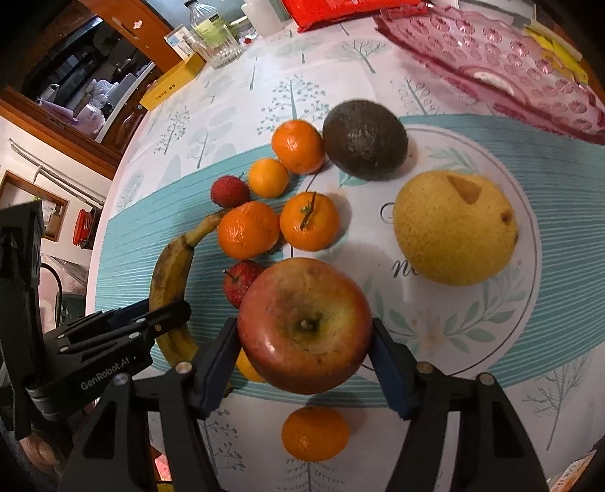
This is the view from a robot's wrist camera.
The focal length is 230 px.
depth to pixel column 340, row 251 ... 15.8 centimeters
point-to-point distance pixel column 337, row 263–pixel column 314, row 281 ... 6.6 centimeters
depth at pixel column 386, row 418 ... 11.9 centimeters
